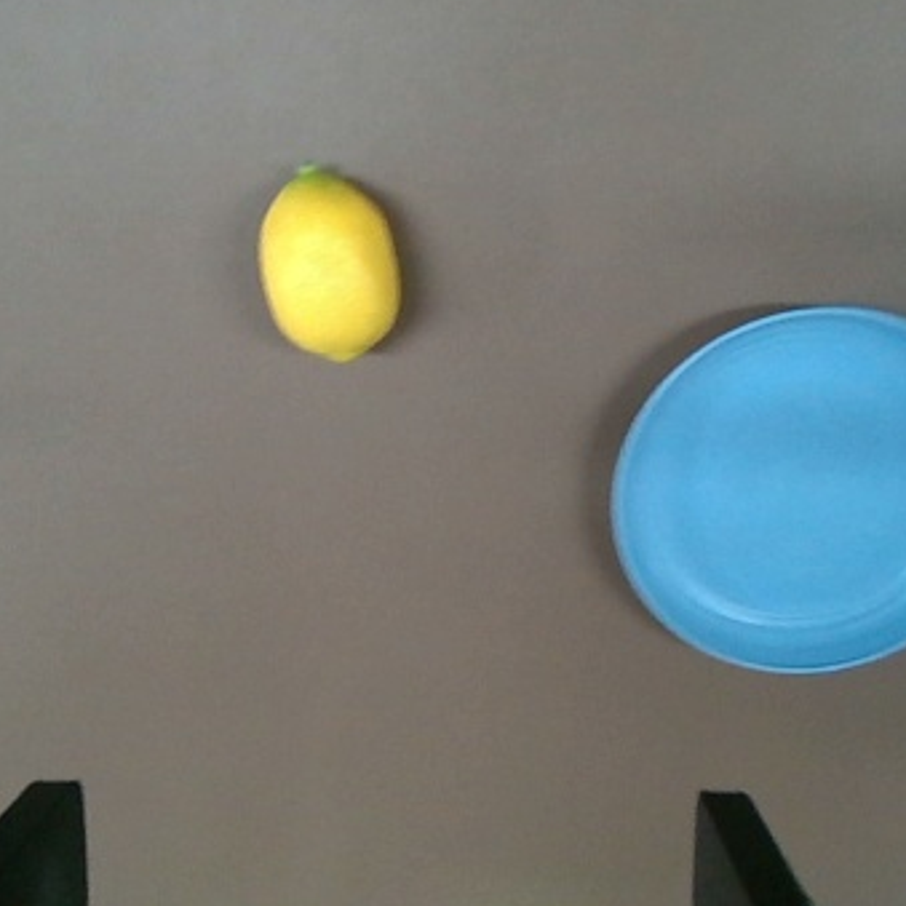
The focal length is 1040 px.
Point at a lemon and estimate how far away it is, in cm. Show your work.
Position in the image: (327, 249)
Endpoints: (330, 172), (330, 359)
Size in the image = 359 − 172 = 187 px
Actual size ≈ 8.7 cm
Depth = focal length × actual size ÷ size in the image = 1040 × 8.7 ÷ 187 = 48.4 cm
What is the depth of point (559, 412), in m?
0.541
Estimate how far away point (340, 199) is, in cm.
47.4
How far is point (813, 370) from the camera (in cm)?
51.7
